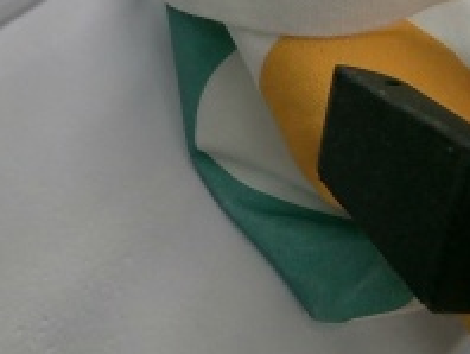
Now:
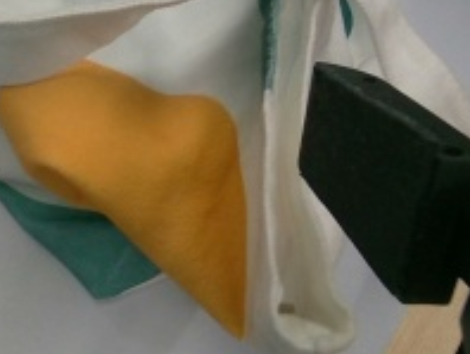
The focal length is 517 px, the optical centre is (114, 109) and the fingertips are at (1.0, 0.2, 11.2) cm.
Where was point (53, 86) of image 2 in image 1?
[356, 47]
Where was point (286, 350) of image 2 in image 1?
out of view
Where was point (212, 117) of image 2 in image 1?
out of view
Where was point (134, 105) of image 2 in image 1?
[462, 90]
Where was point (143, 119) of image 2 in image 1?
out of view
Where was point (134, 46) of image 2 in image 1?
[446, 14]
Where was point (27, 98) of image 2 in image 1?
[313, 58]
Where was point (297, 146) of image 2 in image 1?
out of view
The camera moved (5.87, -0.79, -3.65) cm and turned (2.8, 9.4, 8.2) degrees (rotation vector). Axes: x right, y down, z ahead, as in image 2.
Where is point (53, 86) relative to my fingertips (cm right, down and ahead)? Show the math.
Same point in image 1: (356, 47)
Lens distortion: small
Corrected for the turn = (356, 47) rotated by (-2.8, -9.4, -8.2) degrees = (250, 49)
Shift in x = 250 - 53 = 197 px
Pixels from centre = 250 - 114 = 136 px
Depth = (focal length × move right - pixels from centre × move ahead) / shift = (517 × 5.87 - 136 × (-3.65)) / 197 = (3034.79 - (-496.4)) / 197 = 3531.19 / 197 = 17.9 cm
Right of the camera = (x - centre x) × depth / focal length = (53 - 114) × 17.9 / 517 = -2.1 cm
Down from the camera = (y - centre y) × depth / focal length = (86 - 109) × 17.9 / 517 = -0.8 cm
Offset = (right, down, depth) - fingertips = (-2.1, -0.8, 17.9) - (1.0, 0.2, 11.2) = (-3.1, -1.0, 6.7) cm
Between the fingers? no
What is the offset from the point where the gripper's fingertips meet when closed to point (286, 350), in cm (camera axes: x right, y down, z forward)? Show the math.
Same point in image 1: out of view, so can't triangulate
Estimated depth ≈ 16.0 cm
Right of the camera = (x - centre x) × depth / focal length = (286 - 114) × 16.0 / 517 = 5.3 cm
Down from the camera = (y - centre y) × depth / focal length = (350 - 109) × 16.0 / 517 = 7.5 cm
Offset = (right, down, depth) - fingertips = (5.3, 7.5, 16.0) - (1.0, 0.2, 11.2) = (4.3, 7.3, 4.8) cm
Between the fingers? no
